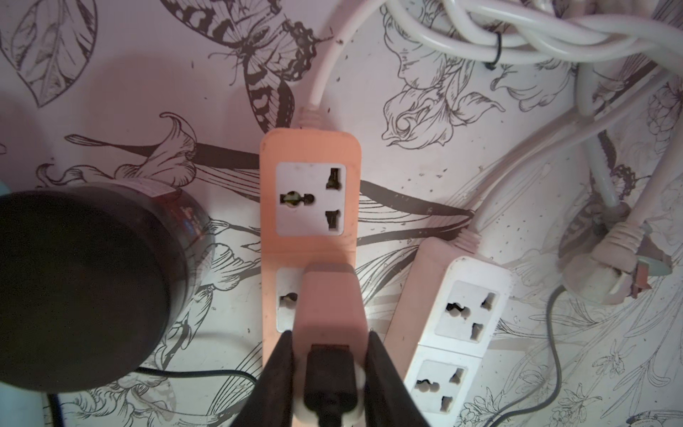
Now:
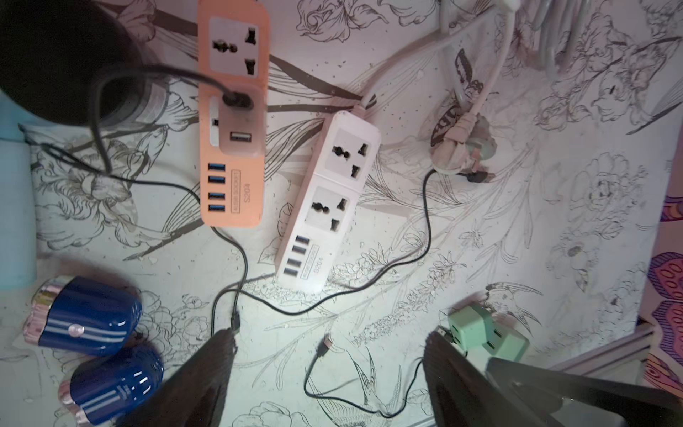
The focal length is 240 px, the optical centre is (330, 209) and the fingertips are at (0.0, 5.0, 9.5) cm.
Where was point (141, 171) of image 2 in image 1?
[179, 346]
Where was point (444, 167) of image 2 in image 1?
[596, 299]
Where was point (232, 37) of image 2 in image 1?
[307, 186]
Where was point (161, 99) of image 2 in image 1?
[205, 260]
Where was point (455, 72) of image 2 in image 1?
[604, 167]
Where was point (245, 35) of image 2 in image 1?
[327, 179]
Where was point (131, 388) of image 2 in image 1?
out of view
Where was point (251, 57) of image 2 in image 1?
[334, 207]
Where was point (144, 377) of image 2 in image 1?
out of view
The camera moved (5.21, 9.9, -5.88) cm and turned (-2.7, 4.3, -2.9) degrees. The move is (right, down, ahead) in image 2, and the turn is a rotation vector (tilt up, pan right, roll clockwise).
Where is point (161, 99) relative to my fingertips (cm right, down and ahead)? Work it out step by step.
In image 1: (205, 260)
Lens distortion: small
Without the rotation = (205, 260) rotated by (2.7, -4.3, 2.9) degrees = (180, 243)
Parallax in y = 243 - 99 = 144 px
Pixels from centre = 243 - 209 = 34 px
Depth = (focal length × move down - pixels from centre × move ahead) / parallax = (240 × 9.9 - 34 × (-5.88)) / 144 = (2376 - (-199.92)) / 144 = 2575.92 / 144 = 17.9 cm
Right of the camera ≈ -12.6 cm
Down from the camera ≈ -7.7 cm
Offset = (right, down, depth) - fingertips = (-12.6, -7.7, 17.9) - (0.0, 5.0, 9.5) = (-12.6, -12.7, 8.4) cm
Between the fingers? no
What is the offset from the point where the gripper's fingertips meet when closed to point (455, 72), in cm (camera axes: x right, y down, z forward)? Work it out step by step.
In image 1: (604, 167)
Lens distortion: small
Without the rotation = (604, 167) rotated by (2.7, -4.3, 2.9) degrees = (569, 172)
Parallax in x = 569 - 455 = 114 px
Pixels from centre = 569 - 330 = 239 px
Depth = (focal length × move right - pixels from centre × move ahead) / parallax = (240 × 5.21 - 239 × (-5.88)) / 114 = (1250.4 - (-1405.32)) / 114 = 2655.72 / 114 = 23.3 cm
Right of the camera ≈ 12.2 cm
Down from the camera ≈ -12.5 cm
Offset = (right, down, depth) - fingertips = (12.2, -12.5, 23.3) - (0.0, 5.0, 9.5) = (12.2, -17.5, 13.8) cm
Between the fingers? no
